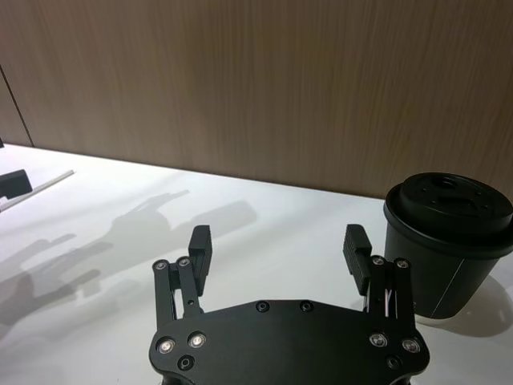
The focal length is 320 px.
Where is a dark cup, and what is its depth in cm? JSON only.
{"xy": [450, 226], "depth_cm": 19.9}
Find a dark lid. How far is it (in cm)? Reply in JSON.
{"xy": [442, 208], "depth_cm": 20.5}
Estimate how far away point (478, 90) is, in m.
0.320
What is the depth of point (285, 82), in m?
0.381
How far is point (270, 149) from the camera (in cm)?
43.1
